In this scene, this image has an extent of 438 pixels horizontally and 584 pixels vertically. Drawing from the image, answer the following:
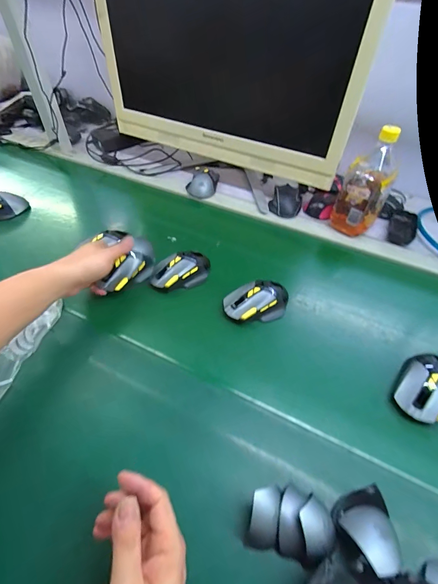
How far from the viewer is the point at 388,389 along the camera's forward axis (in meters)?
0.461

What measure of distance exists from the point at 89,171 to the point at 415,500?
0.916 m

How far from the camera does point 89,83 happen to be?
114.6cm

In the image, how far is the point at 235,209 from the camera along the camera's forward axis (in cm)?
71.3

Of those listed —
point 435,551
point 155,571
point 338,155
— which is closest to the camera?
point 155,571

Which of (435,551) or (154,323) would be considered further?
(154,323)

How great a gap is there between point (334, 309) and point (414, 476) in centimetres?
25.9

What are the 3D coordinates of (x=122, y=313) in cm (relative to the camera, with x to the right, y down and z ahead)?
(-16.5, 3.7, 51.9)

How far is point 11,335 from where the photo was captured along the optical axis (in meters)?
0.367

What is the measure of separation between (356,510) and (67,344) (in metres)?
0.427

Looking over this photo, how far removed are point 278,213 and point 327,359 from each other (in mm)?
358

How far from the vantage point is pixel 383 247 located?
25.23 inches

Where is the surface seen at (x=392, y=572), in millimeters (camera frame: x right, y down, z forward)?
(157, 253, 273)

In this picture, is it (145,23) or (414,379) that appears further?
(145,23)

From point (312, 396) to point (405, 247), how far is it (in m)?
0.412

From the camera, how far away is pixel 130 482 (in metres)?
0.283

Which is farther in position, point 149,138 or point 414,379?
point 149,138

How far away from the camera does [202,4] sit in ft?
2.190

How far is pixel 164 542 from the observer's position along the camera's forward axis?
260mm

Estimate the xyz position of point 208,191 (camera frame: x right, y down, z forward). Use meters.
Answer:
(-0.026, -0.241, 0.727)

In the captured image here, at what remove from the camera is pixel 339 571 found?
278 mm

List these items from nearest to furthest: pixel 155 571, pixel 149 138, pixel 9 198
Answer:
pixel 155 571
pixel 9 198
pixel 149 138

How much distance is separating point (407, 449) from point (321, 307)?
0.237 metres
